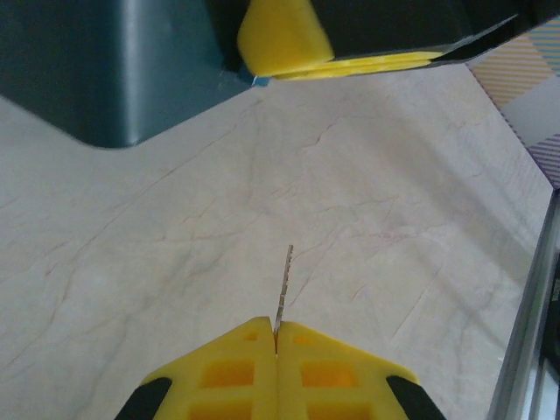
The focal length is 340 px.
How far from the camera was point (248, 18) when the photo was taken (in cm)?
10.8

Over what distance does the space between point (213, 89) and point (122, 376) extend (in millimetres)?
118

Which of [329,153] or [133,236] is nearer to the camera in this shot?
[133,236]

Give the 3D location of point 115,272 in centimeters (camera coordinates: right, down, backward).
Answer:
(-7.1, 2.7, -15.1)

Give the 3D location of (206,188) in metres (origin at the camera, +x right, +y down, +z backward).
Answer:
(-0.039, -0.013, -0.195)

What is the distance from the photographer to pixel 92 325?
138 millimetres

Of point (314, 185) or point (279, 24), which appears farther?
point (314, 185)

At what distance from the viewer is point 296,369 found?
0.07 meters

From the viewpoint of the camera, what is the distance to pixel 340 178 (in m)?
0.26

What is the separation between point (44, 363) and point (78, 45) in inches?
4.44

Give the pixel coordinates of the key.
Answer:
(283,289)

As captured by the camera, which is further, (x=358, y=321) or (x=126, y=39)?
(x=358, y=321)

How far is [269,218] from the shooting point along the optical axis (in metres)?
0.21

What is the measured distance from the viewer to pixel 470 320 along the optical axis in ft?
0.92

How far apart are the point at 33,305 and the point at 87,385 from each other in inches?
1.45

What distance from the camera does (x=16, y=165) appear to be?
0.15 m

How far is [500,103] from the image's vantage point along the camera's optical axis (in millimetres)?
615

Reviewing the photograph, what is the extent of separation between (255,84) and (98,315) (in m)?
0.11
